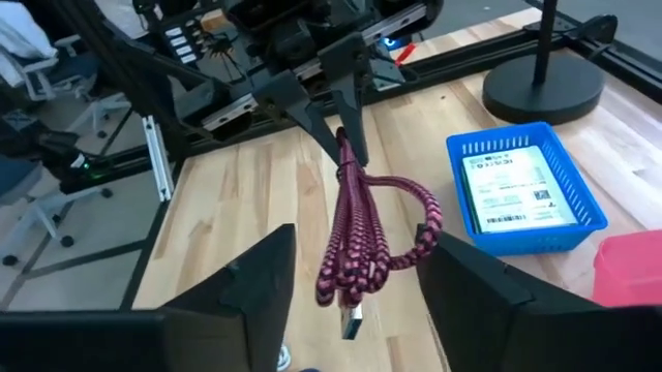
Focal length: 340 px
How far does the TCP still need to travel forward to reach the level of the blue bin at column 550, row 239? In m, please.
0.178 metres
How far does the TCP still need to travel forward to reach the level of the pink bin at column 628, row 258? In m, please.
0.138 metres
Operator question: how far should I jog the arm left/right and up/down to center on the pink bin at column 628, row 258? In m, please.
right 0.233 metres, then down 0.097 metres
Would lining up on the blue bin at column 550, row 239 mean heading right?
yes
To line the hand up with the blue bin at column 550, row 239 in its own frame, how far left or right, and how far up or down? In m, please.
right 0.195 metres, then down 0.101 metres
